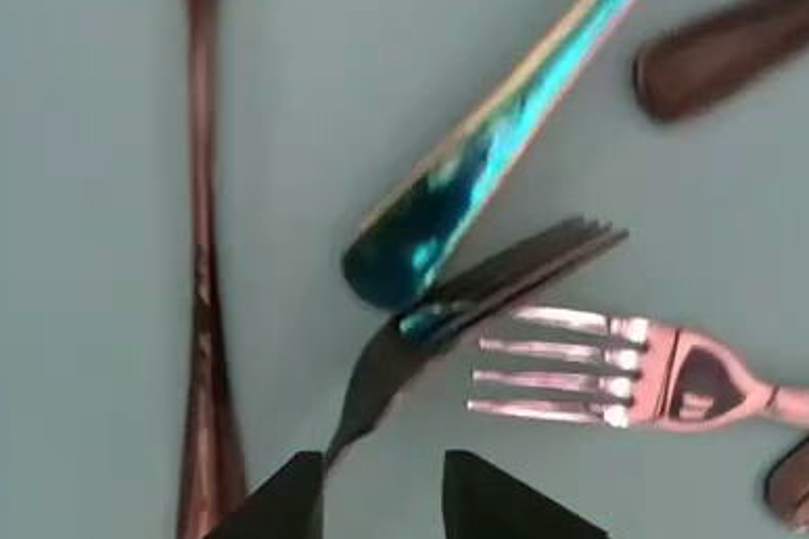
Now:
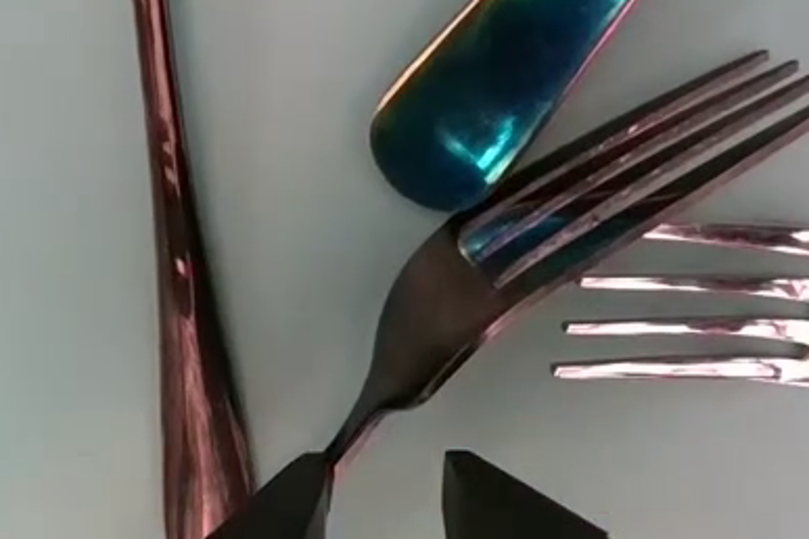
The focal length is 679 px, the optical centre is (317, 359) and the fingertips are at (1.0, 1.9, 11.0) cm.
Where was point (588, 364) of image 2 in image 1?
[488, 410]
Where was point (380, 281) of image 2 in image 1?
[346, 360]
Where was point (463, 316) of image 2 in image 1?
[399, 375]
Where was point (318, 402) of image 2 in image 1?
[299, 444]
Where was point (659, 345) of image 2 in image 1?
[534, 398]
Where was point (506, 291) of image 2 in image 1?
[431, 355]
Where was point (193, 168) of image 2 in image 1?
[220, 279]
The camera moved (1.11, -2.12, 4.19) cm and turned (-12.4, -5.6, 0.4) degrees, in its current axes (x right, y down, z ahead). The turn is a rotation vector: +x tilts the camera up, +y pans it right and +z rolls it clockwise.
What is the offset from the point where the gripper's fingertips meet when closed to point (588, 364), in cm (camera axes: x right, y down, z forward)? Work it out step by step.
In image 1: (488, 410)
Lens distortion: small
Without the rotation = (488, 410) rotated by (12.4, 5.6, -0.4) degrees = (562, 260)
Disparity in y = 260 - 364 = -104 px
Pixels from centre = 260 - 359 = -99 px
Depth = (focal length · move down - pixels from centre · move ahead) / disparity = (679 · (-2.12) - (-99) · 4.19) / (-104) = (-1439.48 - (-414.81)) / (-104) = -1024.67 / (-104) = 9.9 cm
Right of the camera = (x - centre x) · depth / focal length = (588 - 317) · 9.9 / 679 = 4.0 cm
Down from the camera = (y - centre y) · depth / focal length = (364 - 359) · 9.9 / 679 = 0.1 cm
Offset = (right, down, depth) - fingertips = (4.0, 0.1, 9.9) - (1.0, 1.9, 11.0) = (3.0, -1.8, -1.1) cm
If I closed now, would that point be between the fingertips? no
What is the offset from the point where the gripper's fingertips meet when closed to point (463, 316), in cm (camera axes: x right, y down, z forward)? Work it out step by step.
In image 1: (399, 375)
Lens distortion: small
Without the rotation = (399, 375) rotated by (12.4, 5.6, -0.4) degrees = (469, 224)
Disparity in y = 224 - 316 = -92 px
Pixels from centre = 224 - 359 = -135 px
Depth = (focal length · move down - pixels from centre · move ahead) / disparity = (679 · (-2.12) - (-135) · 4.19) / (-92) = (-1439.48 - (-565.65)) / (-92) = -873.83 / (-92) = 9.5 cm
Right of the camera = (x - centre x) · depth / focal length = (463 - 317) · 9.5 / 679 = 2.0 cm
Down from the camera = (y - centre y) · depth / focal length = (316 - 359) · 9.5 / 679 = -0.6 cm
Offset = (right, down, depth) - fingertips = (2.0, -0.6, 9.5) - (1.0, 1.9, 11.0) = (1.0, -2.5, -1.5) cm
If I closed now, would that point be between the fingertips? no
